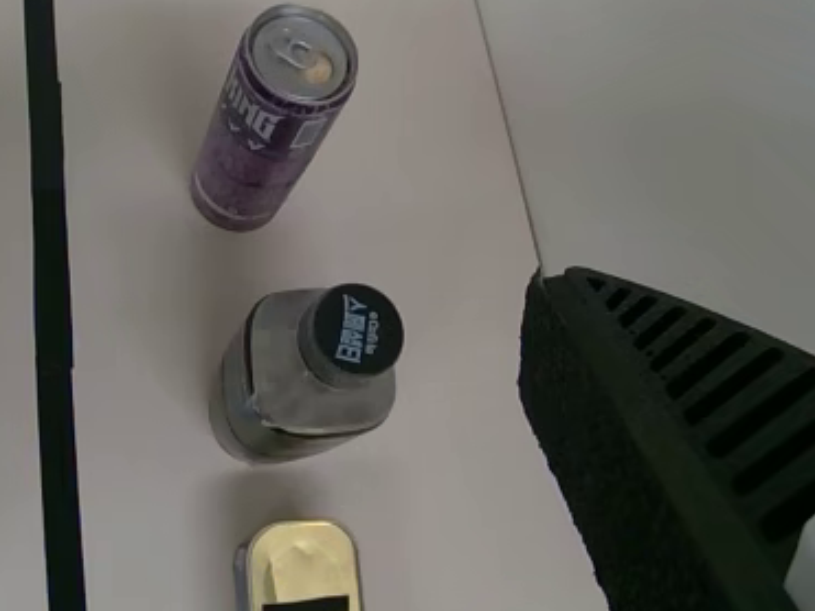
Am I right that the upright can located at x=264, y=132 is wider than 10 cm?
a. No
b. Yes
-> a
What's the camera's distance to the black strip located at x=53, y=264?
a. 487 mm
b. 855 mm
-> a
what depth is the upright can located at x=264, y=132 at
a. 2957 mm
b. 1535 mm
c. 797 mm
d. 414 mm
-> d
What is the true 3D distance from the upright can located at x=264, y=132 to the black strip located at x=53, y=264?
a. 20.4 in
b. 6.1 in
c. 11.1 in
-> b
